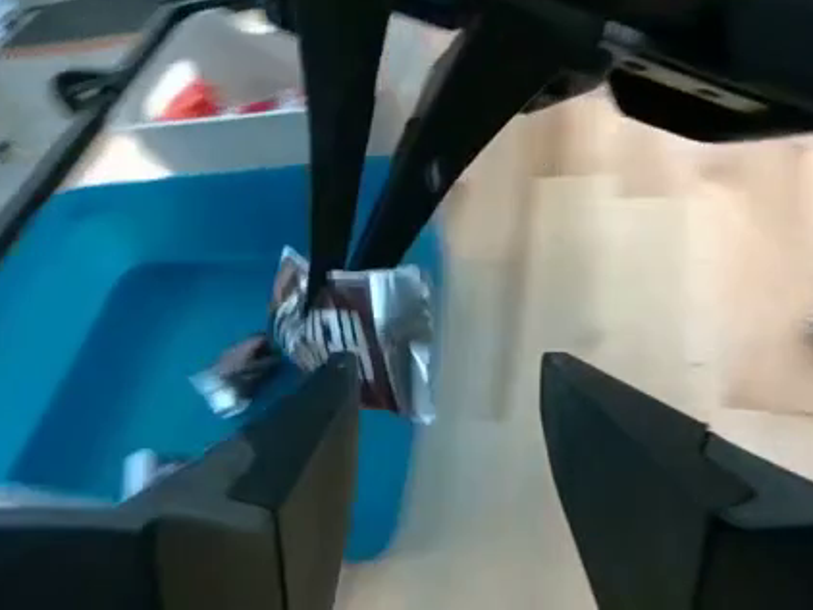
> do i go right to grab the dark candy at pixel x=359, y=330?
No
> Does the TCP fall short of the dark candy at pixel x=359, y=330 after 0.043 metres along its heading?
No
